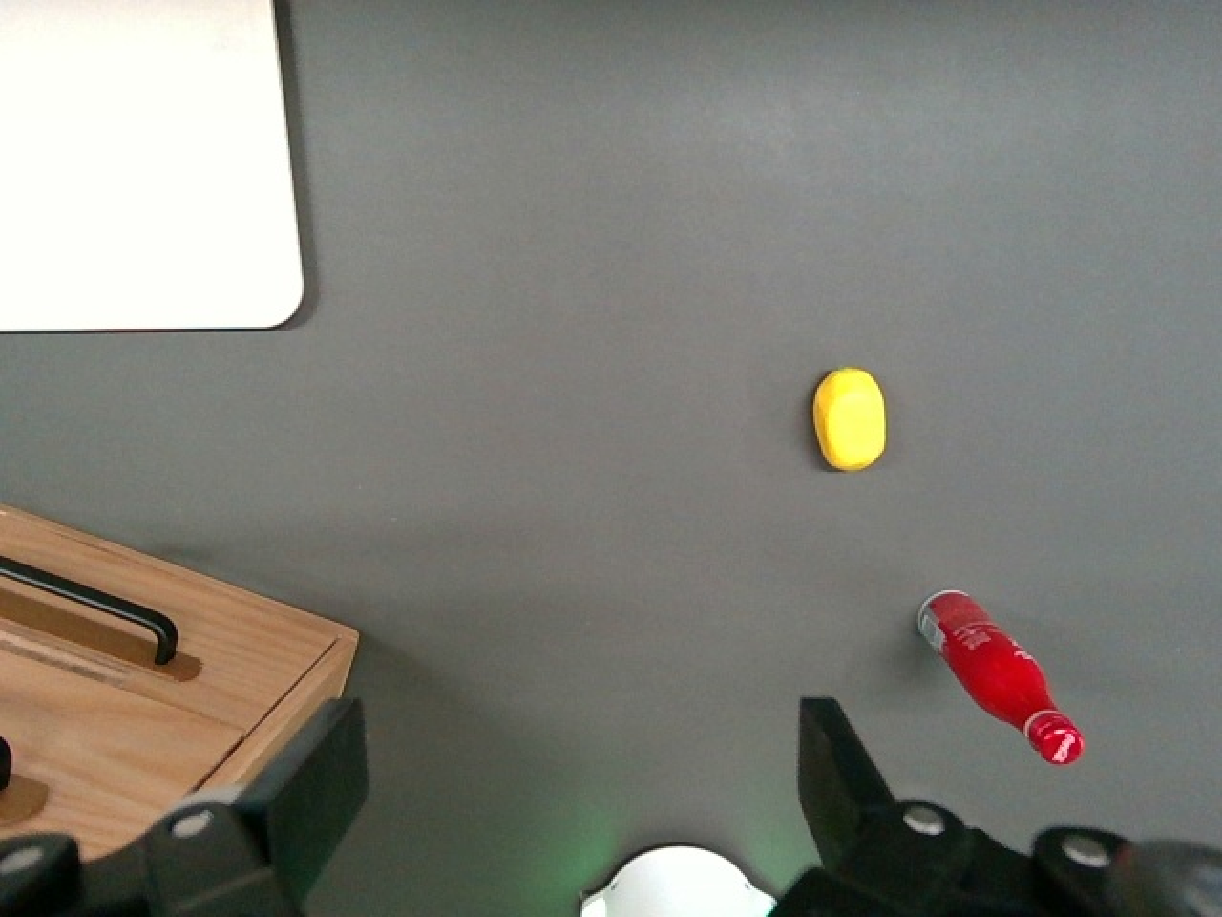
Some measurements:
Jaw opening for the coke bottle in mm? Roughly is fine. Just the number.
51

